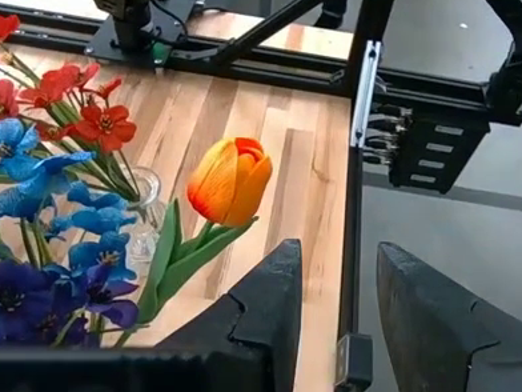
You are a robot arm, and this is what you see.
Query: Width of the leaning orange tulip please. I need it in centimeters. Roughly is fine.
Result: For the leaning orange tulip, the width is 3 centimetres.
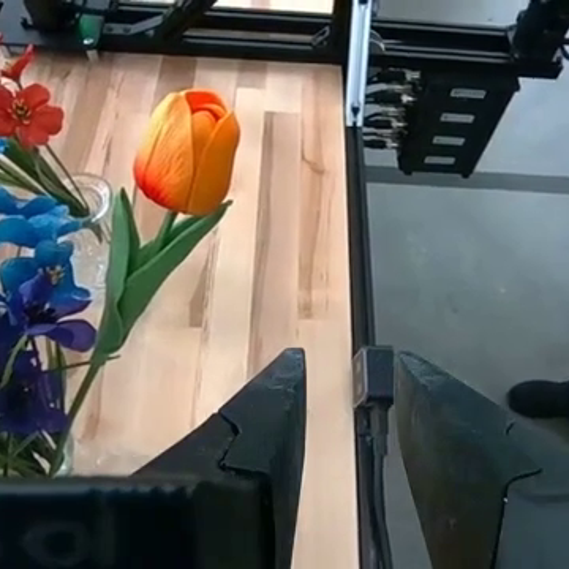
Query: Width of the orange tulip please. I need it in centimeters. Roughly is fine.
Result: For the orange tulip, the width is 3 centimetres.
